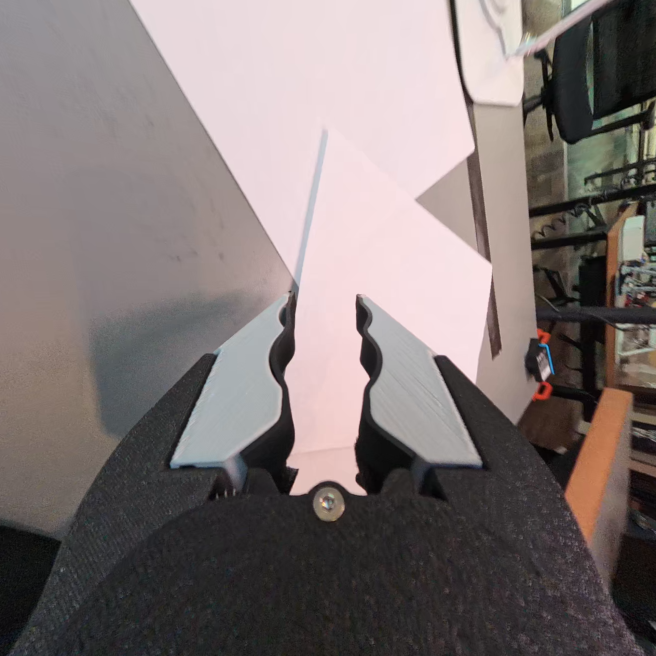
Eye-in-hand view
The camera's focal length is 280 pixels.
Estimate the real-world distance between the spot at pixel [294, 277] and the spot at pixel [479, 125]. 0.303 m
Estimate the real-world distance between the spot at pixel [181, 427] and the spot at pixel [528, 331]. 0.540 m
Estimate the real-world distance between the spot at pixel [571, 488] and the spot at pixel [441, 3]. 0.538 m
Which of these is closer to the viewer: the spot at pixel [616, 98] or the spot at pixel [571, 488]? the spot at pixel [571, 488]
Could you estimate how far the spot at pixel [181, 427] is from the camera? 0.070 m
